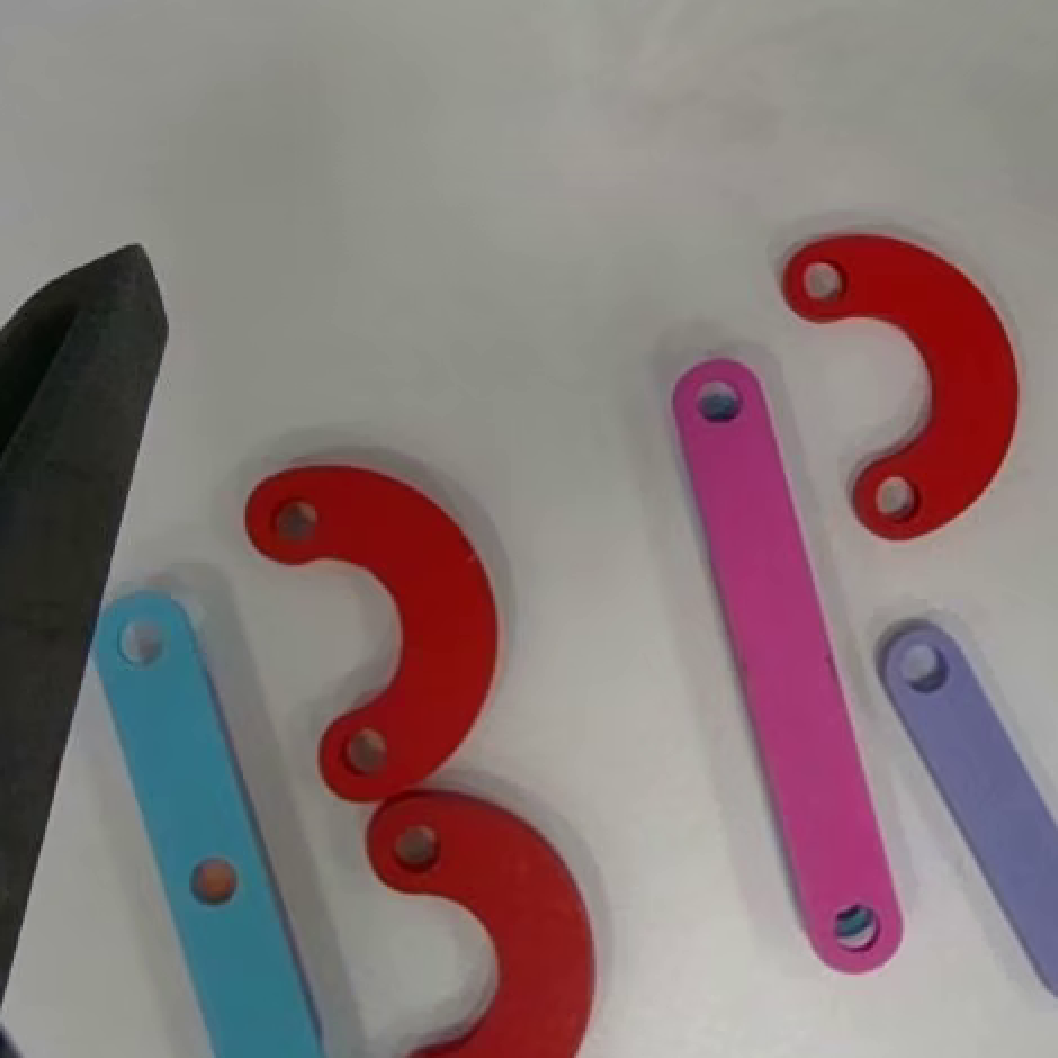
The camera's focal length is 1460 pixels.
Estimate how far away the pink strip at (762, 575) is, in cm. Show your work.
True size ≈ 13.2 cm
Edge pixels: (707, 361), (864, 969)
Size in pixels = √((864 - 707)² + (969 - 361)²) = 628 px
Distance = focal length × true size / size in pixels = 1460 × 13.2 / 628 = 30.7 cm
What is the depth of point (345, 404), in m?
0.319
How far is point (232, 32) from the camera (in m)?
0.331
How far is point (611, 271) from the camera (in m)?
0.327
